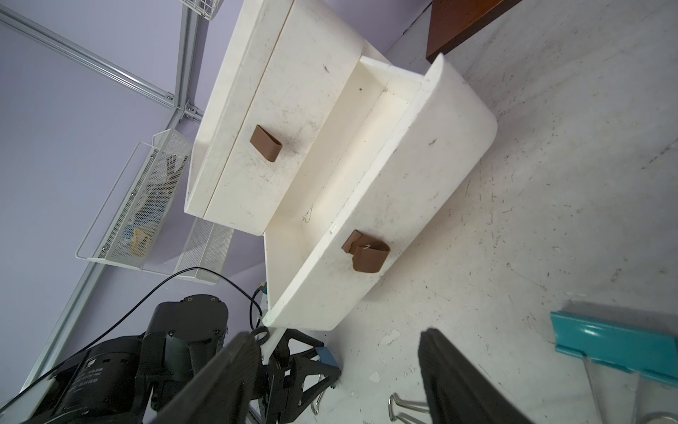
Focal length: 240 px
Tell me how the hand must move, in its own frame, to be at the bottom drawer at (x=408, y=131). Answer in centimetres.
In gripper coordinates, the offset from the fingertips to the bottom drawer is 5 centimetres to the right, 6 centimetres up and 10 centimetres forward.
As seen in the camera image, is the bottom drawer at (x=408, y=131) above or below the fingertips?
In the camera image, the bottom drawer at (x=408, y=131) is above the fingertips.
